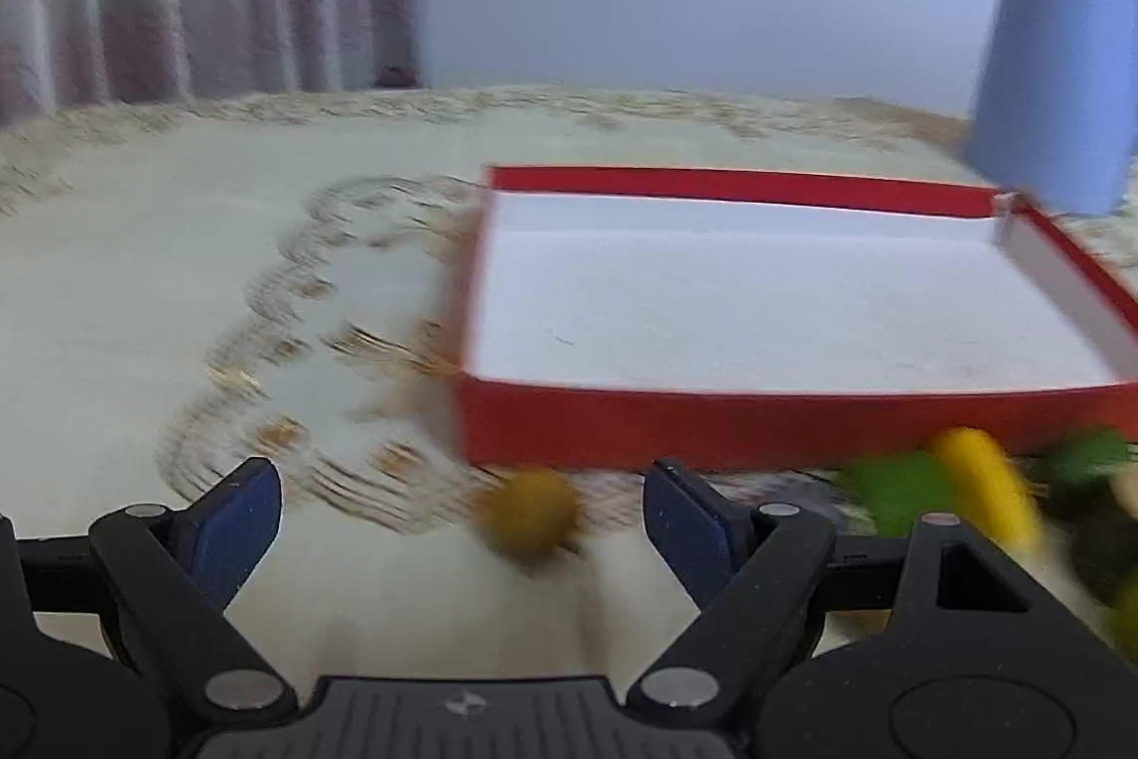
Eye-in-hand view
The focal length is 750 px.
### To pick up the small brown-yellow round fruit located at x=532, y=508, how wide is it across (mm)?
About 28 mm

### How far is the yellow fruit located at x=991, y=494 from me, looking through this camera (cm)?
About 17.6 cm

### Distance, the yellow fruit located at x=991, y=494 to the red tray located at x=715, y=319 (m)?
About 0.147 m

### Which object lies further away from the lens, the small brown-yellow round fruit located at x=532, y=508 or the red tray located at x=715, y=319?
The red tray

